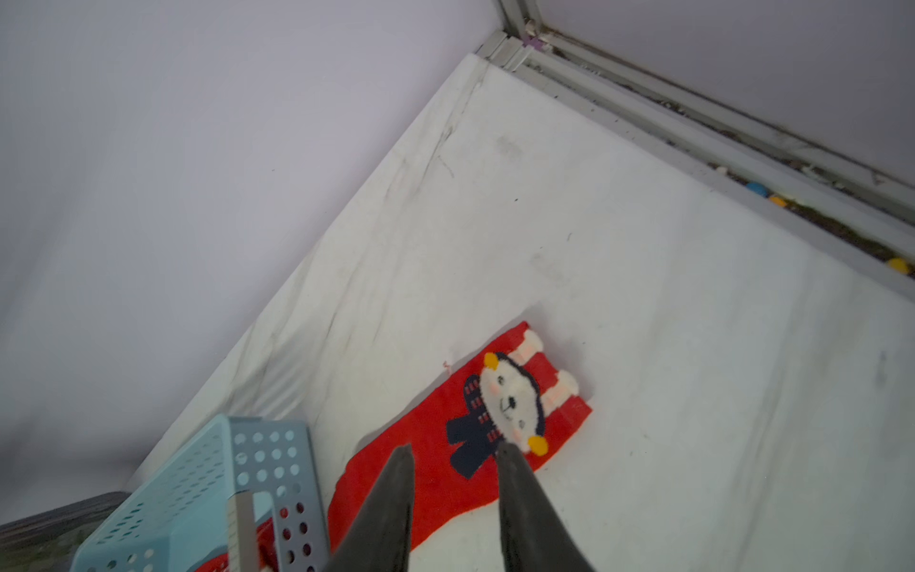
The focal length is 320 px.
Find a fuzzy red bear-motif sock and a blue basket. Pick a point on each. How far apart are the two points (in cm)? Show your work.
Fuzzy red bear-motif sock: at (506, 398), depth: about 22.4 cm
Blue basket: at (167, 531), depth: about 39.8 cm
Offset across the image: about 44.6 cm
Depth offset = 39.8 - 22.4 = 17.4 cm
Total distance = sqrt(offset across the image^2 + depth offset^2) = sqrt(44.6^2 + 17.4^2) = 47.9 cm
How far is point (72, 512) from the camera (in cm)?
41.7
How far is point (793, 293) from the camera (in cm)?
17.5
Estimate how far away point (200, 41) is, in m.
0.268
